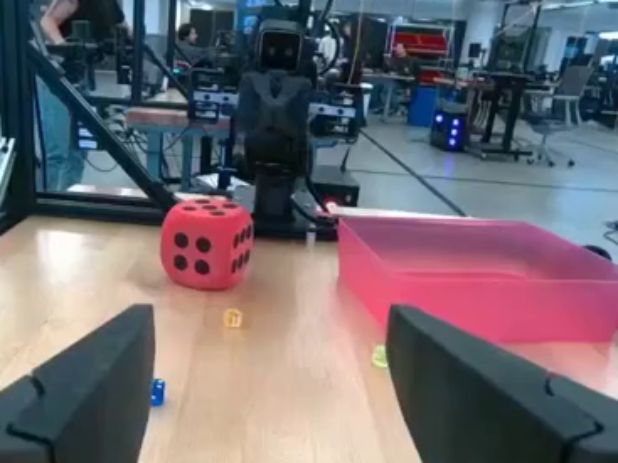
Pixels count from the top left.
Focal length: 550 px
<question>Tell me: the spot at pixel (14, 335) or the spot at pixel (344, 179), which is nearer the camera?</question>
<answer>The spot at pixel (14, 335) is in front.</answer>
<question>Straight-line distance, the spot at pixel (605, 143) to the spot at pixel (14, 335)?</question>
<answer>I'd say 5.97 m.</answer>
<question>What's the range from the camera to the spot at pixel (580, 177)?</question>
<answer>Estimated at 4.97 m.</answer>
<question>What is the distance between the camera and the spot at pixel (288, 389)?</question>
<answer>0.42 m, roughly.</answer>
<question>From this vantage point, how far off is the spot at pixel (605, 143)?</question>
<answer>It's roughly 5.54 m from the lens.</answer>
